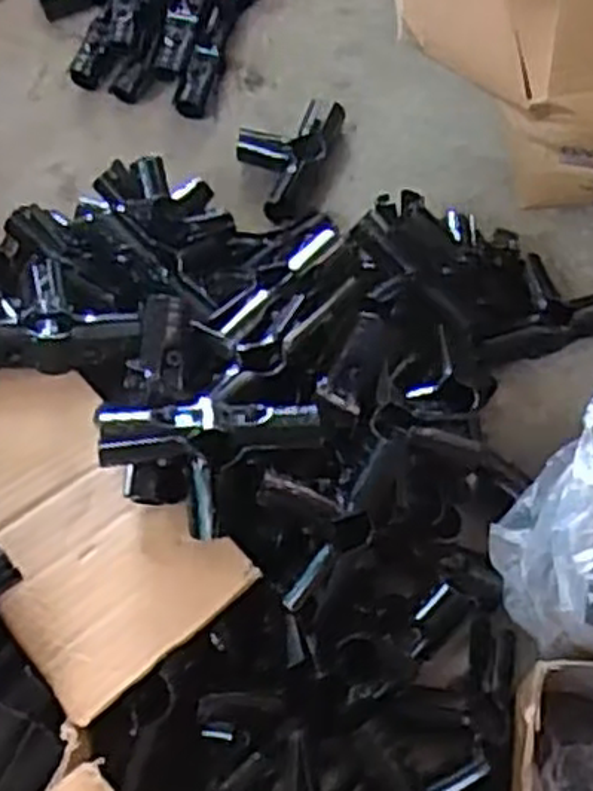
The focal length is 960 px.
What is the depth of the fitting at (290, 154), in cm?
89.4
